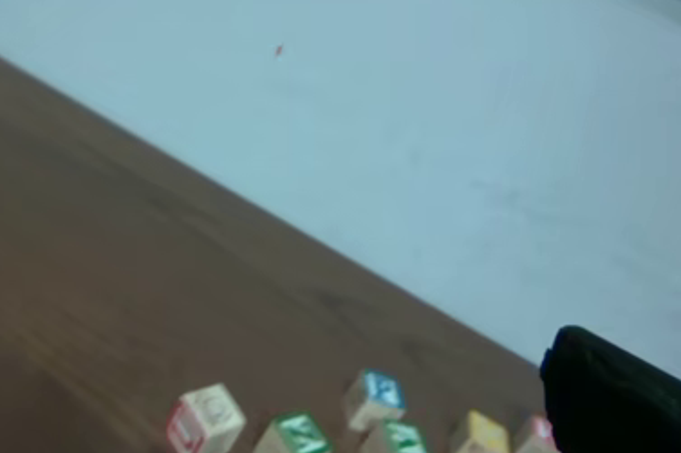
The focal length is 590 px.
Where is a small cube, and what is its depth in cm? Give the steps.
Position in the image: (394, 452)
Endpoints: (362, 449), (427, 449)
Apparent size = 427 − 362 = 65 px
Physical size ≈ 4.3 cm
Distance from the camera = focal length × physical size ÷ apparent size = 590 × 4.3 ÷ 65 = 39.0 cm
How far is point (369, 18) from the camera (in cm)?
58.2
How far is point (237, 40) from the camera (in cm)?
62.7
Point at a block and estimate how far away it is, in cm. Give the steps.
Position in the image: (206, 419)
Endpoints: (172, 443), (235, 405)
Apparent size = √((235 − 172)² + (443 − 405)²) = 74 px
Physical size ≈ 4.2 cm
Distance from the camera = focal length × physical size ÷ apparent size = 590 × 4.2 ÷ 74 = 33.5 cm
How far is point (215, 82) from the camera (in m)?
0.644
